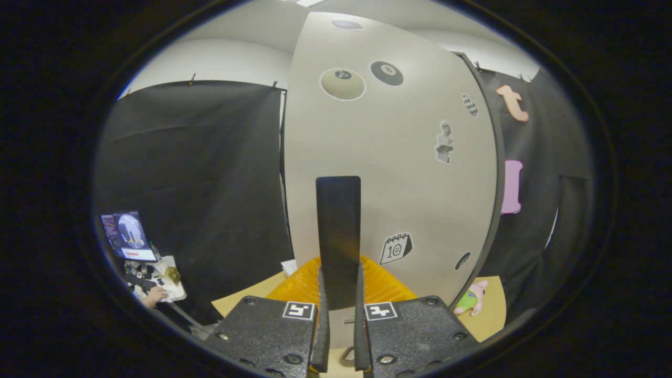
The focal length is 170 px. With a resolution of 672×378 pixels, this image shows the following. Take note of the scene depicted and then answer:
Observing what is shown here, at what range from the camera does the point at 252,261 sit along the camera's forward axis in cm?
102.6

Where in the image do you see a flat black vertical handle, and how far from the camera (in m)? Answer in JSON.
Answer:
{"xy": [338, 220], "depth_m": 0.113}

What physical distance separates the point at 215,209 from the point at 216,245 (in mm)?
283

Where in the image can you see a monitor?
(128, 236)

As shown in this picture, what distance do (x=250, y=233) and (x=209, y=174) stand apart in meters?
0.525

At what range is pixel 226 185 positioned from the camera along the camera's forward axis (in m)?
0.900

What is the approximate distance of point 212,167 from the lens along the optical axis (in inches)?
32.46

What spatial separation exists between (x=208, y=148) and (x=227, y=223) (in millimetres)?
555

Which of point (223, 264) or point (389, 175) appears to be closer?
point (389, 175)

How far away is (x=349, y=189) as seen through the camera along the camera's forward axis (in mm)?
111

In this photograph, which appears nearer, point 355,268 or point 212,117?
point 355,268

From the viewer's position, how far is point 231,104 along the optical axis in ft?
2.647

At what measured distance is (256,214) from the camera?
1049 mm

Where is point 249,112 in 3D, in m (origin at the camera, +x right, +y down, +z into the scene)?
(-0.611, -0.636, 0.899)

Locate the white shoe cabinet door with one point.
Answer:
(388, 168)

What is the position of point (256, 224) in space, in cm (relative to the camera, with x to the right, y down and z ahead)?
(-57.0, 22.1, 105.2)

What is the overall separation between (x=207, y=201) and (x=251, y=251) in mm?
494

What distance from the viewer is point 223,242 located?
0.903m

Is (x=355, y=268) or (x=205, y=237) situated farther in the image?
(x=205, y=237)

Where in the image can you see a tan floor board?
(493, 310)

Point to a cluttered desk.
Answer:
(168, 278)

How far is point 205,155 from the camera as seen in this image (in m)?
0.779
